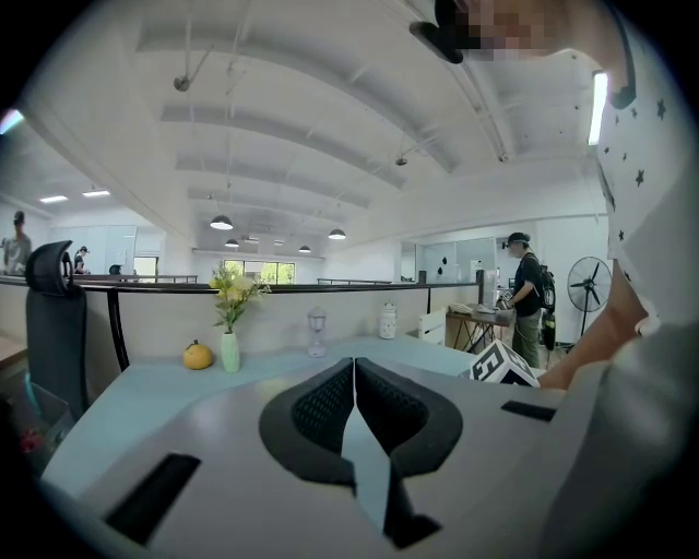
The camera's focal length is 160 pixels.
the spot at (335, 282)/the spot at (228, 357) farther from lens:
The spot at (335, 282).
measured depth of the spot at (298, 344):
0.67 m.
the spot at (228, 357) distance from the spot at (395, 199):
5.05 m.
